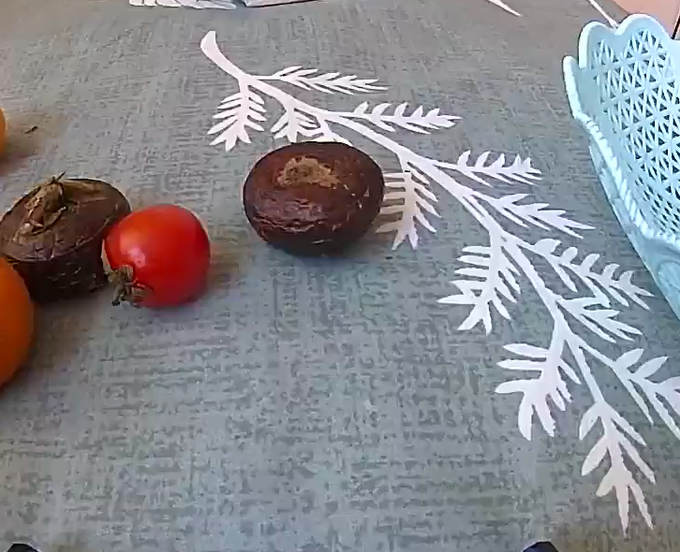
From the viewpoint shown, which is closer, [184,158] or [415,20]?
[184,158]

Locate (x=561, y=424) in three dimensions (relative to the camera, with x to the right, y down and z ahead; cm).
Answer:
(5.5, 3.4, 13.2)

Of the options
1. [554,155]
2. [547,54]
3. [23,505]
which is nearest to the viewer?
[23,505]

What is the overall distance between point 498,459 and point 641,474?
39 millimetres

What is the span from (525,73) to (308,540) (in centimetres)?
25.0

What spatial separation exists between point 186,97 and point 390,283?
127mm

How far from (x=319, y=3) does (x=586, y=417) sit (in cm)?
27.0

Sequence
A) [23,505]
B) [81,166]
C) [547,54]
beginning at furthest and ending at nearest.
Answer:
[547,54] → [81,166] → [23,505]

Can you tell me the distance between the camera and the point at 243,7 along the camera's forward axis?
0.303m

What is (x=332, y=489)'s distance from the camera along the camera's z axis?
0.378 feet

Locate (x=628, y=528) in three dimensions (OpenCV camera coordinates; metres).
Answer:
(0.069, 0.054, 0.113)

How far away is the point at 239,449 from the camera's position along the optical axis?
12.0 cm

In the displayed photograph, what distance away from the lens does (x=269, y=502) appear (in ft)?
0.368

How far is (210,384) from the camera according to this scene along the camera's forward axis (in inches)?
5.21

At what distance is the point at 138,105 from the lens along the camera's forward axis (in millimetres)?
224

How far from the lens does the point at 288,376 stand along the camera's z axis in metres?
0.135

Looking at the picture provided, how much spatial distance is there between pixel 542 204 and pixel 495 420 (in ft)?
0.310

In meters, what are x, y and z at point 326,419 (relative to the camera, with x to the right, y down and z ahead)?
(-0.003, 0.032, 0.127)

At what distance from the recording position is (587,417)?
134 millimetres

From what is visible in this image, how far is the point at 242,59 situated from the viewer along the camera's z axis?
254 millimetres

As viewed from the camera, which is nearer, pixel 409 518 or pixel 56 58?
pixel 409 518

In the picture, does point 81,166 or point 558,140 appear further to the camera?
point 558,140

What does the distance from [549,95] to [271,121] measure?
13.6 centimetres
